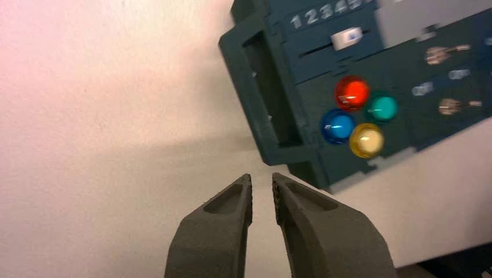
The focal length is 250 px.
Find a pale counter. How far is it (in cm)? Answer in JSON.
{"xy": [116, 174], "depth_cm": 27.8}
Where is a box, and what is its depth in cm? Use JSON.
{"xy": [258, 95], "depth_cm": 21.4}
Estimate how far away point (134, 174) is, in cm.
28.2
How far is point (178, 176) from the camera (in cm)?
29.1
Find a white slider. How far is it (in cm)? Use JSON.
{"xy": [347, 39], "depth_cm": 21.1}
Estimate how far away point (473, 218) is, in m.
0.39
